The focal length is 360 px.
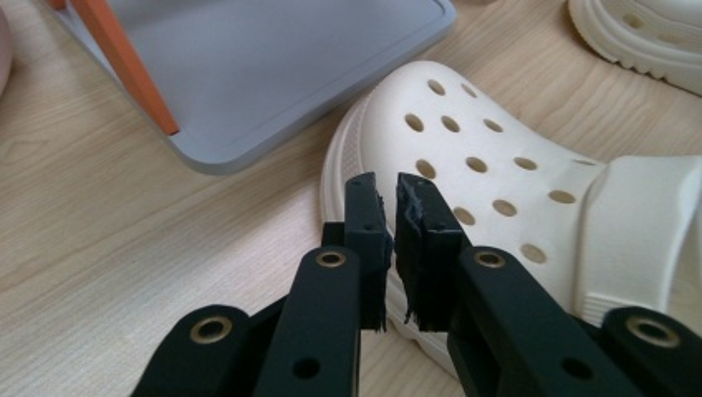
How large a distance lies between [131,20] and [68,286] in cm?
15.9

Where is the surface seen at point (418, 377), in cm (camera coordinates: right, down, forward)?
(3.2, 8.5, 17.0)

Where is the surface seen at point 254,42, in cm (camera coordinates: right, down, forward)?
(-6.3, -10.1, 23.1)

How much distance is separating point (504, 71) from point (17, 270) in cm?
32.6

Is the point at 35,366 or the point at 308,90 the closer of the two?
the point at 35,366

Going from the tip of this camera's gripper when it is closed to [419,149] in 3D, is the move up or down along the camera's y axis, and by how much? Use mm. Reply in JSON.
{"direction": "up", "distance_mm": 22}

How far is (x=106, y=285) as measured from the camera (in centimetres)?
15.8

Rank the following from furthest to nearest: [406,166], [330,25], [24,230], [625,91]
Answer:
[625,91] → [330,25] → [24,230] → [406,166]

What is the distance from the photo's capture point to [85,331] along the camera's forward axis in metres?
0.15

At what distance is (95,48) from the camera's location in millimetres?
197

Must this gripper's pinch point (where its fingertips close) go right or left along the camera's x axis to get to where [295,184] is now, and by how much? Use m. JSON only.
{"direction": "left", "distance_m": 0.041}

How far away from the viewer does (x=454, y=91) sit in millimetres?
168

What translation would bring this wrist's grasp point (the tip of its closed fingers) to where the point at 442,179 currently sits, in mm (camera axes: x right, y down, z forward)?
(25, -9, 26)

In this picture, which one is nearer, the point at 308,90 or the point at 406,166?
the point at 406,166

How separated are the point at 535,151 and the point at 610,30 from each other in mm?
245

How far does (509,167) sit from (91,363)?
0.19 meters

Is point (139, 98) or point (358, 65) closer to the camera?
point (139, 98)

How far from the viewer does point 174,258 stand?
0.557 feet

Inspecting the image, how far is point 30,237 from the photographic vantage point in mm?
160

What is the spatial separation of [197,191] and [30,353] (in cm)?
9.3

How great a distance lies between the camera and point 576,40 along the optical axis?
330 mm

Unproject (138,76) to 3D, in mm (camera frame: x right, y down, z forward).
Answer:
(-99, -57, 166)

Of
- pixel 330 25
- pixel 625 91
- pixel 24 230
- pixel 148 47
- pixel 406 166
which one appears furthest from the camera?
pixel 625 91

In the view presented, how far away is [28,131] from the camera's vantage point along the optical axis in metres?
0.18

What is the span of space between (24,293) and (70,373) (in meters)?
0.04

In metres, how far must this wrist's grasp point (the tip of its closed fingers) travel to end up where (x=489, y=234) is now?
0.04

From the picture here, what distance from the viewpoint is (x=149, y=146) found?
19.2 cm
